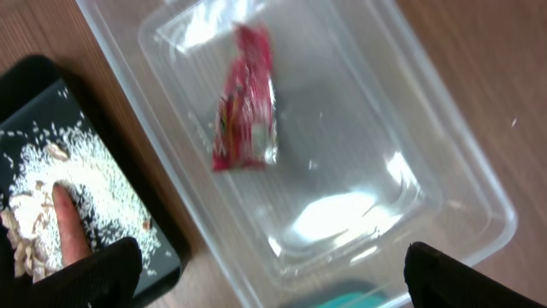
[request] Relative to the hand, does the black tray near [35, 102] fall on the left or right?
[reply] Looks like left.
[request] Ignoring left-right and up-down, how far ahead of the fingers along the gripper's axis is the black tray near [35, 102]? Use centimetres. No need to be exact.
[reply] The black tray near [35, 102]: 23 centimetres.
